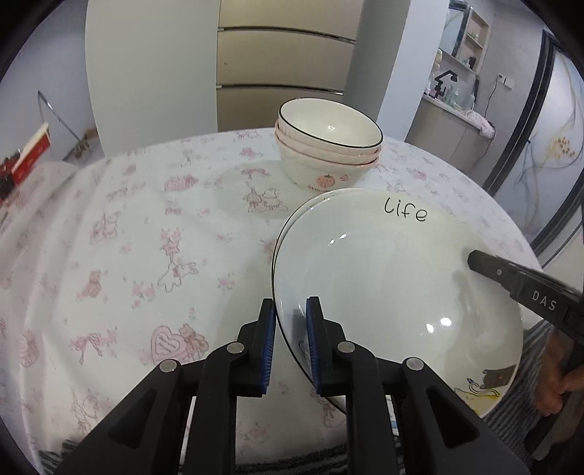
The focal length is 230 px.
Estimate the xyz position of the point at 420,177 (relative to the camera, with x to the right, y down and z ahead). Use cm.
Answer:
(23.0, -12.3, 34.1)

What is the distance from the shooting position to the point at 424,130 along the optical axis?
1.01 m

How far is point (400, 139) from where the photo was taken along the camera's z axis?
3.468 ft

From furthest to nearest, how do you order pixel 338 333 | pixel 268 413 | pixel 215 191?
1. pixel 215 191
2. pixel 268 413
3. pixel 338 333

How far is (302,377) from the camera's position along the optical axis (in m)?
0.14

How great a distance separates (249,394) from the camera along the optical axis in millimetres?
64

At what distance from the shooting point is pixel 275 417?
4.51 inches

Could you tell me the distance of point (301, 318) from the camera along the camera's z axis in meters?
0.12

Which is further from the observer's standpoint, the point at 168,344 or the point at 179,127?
the point at 179,127

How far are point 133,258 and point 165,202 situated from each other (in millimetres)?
78

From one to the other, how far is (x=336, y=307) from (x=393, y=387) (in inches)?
3.63

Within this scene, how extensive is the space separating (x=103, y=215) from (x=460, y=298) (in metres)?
0.39

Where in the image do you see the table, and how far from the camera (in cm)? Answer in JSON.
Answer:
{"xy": [109, 219], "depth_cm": 19.5}

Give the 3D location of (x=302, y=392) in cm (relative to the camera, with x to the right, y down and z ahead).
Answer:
(0.7, 9.9, 12.8)

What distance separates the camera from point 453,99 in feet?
3.71

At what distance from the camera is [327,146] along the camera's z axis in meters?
0.18

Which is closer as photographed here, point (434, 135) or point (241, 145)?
point (241, 145)

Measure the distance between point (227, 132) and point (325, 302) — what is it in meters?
0.33
